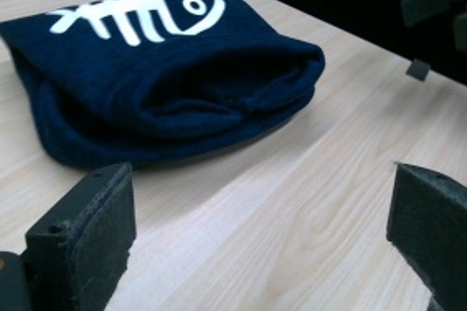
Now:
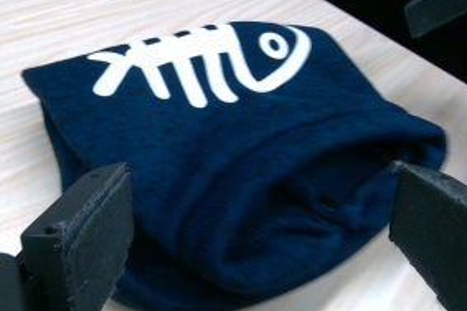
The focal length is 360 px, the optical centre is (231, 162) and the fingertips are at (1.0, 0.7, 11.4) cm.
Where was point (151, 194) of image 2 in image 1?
[93, 87]
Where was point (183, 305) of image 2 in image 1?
[119, 151]
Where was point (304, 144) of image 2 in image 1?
[204, 49]
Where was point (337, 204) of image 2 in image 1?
[237, 97]
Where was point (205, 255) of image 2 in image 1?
[127, 106]
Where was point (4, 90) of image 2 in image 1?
out of view
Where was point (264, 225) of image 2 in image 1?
[176, 101]
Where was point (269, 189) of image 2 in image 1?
[178, 72]
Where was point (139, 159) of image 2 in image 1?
[84, 66]
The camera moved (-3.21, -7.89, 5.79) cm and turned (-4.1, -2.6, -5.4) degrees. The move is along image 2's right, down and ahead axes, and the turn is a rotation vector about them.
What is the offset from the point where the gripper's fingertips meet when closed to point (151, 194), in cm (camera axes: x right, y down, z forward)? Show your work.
Same point in image 1: (93, 87)
Lens distortion: small
Without the rotation = (93, 87) rotated by (4.1, 2.6, 5.4) degrees = (118, 49)
Parallax in y = 49 - 194 = -145 px
Pixels from centre = 49 - 162 = -113 px
Depth = (focal length · move down - pixels from centre · move ahead) / parallax = (360 · (-7.89) - (-113) · 5.79) / (-145) = (-2840.4 - (-654.27)) / (-145) = -2186.13 / (-145) = 15.1 cm
Right of the camera = (x - centre x) · depth / focal length = (151 - 231) · 15.1 / 360 = -3.4 cm
Down from the camera = (y - centre y) · depth / focal length = (194 - 162) · 15.1 / 360 = 1.3 cm
Offset = (right, down, depth) - fingertips = (-3.4, 1.3, 15.1) - (1.0, 0.7, 11.4) = (-4.4, 0.6, 3.7) cm
If I closed now, would that point be between the fingertips? no
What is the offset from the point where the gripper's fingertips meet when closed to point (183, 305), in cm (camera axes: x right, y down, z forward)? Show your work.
Same point in image 1: (119, 151)
Lens distortion: small
Without the rotation = (119, 151) rotated by (4.1, 2.6, 5.4) degrees = (139, 116)
Parallax in y = 116 - 305 = -189 px
Pixels from centre = 116 - 162 = -46 px
Depth = (focal length · move down - pixels from centre · move ahead) / parallax = (360 · (-7.89) - (-46) · 5.79) / (-189) = (-2840.4 - (-266.34)) / (-189) = -2574.06 / (-189) = 13.6 cm
Right of the camera = (x - centre x) · depth / focal length = (183 - 231) · 13.6 / 360 = -1.8 cm
Down from the camera = (y - centre y) · depth / focal length = (305 - 162) · 13.6 / 360 = 5.4 cm
Offset = (right, down, depth) - fingertips = (-1.8, 5.4, 13.6) - (1.0, 0.7, 11.4) = (-2.8, 4.7, 2.2) cm
If I closed now, would that point be between the fingertips? no
